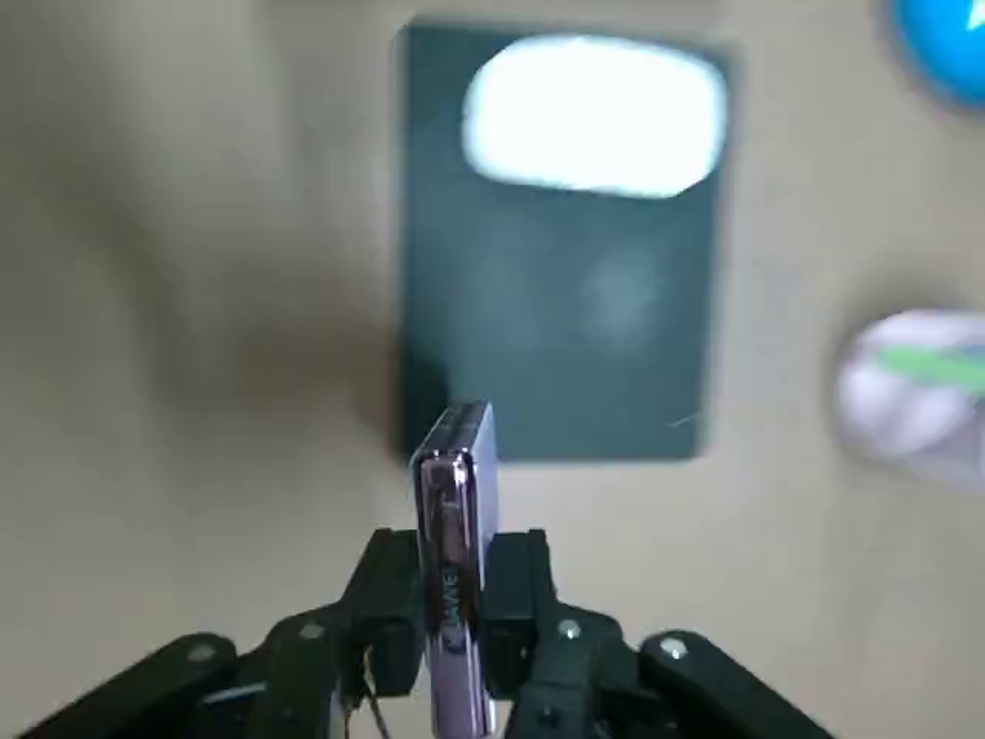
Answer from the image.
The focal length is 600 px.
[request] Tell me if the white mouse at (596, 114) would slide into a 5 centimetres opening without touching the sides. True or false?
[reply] False
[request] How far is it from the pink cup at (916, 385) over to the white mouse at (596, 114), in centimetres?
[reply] 21.1 centimetres
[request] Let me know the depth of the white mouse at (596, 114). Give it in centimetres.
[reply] 27.0 centimetres
